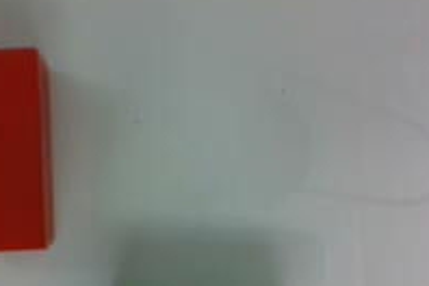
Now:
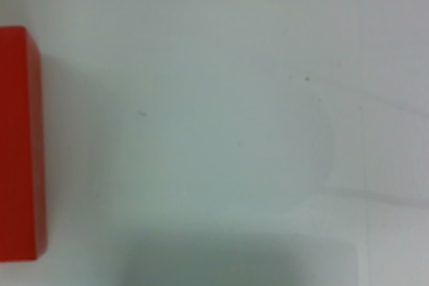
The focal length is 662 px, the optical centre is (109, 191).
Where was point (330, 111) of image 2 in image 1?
[303, 119]
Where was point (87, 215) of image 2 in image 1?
[90, 210]
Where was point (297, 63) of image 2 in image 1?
[274, 77]
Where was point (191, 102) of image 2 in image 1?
[181, 111]
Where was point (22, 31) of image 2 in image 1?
[34, 52]
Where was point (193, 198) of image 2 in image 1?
[183, 195]
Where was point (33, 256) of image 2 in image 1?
[43, 246]
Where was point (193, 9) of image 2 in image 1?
[183, 30]
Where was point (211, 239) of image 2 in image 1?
[198, 231]
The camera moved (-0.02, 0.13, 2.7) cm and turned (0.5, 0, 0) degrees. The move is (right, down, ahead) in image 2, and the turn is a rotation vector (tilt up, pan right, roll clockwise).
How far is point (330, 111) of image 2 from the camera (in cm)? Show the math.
In image 1: (303, 119)
Lens distortion: small
With the camera's turn undone = (303, 119) rotated by (-0.5, 0, 0) degrees = (303, 125)
Disparity in x = 303 - 330 = -27 px
Pixels from centre = 303 - 109 = 194 px
Depth = (focal length * move right - pixels from centre * move ahead) / disparity = (662 * (-0.02) - 194 * 2.7) / (-27) = (-13.24 - 523.8) / (-27) = -537.04 / (-27) = 19.9 cm
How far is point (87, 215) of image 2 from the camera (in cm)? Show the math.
In image 1: (90, 210)
Lens distortion: small
With the camera's turn undone = (90, 210) rotated by (-0.5, 0, 0) degrees = (90, 216)
Disparity in x = 90 - 87 = 3 px, too small to triangulate
Estimated depth: about 19.6 cm
